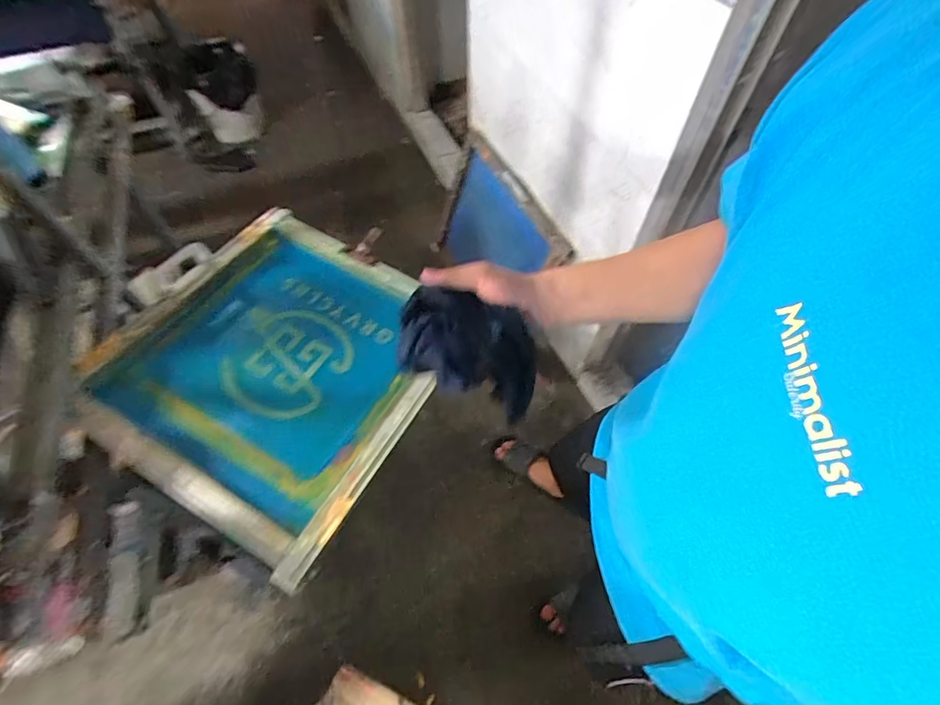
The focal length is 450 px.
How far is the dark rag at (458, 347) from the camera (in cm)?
48.1
